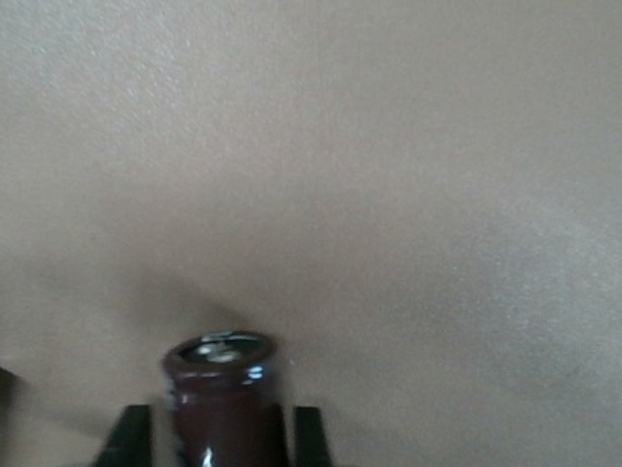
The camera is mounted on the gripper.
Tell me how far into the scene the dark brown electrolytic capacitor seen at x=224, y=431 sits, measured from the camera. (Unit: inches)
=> around 5.2 in
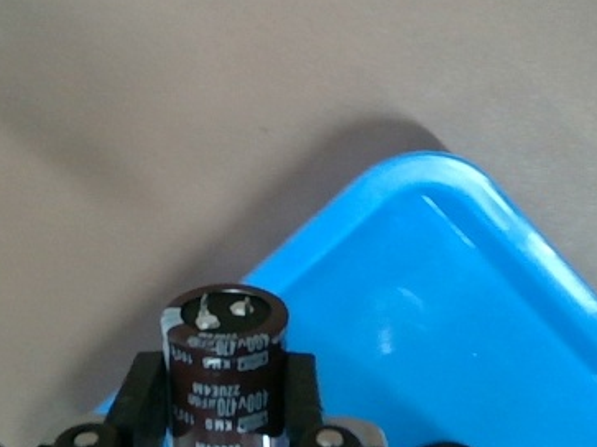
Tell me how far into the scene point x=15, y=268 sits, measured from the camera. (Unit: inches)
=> around 11.3 in
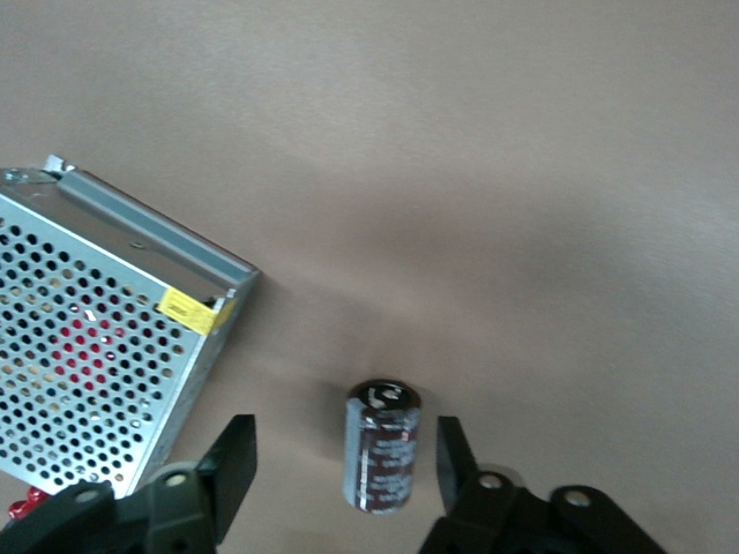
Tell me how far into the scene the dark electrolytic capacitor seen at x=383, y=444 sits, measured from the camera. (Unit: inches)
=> around 6.8 in
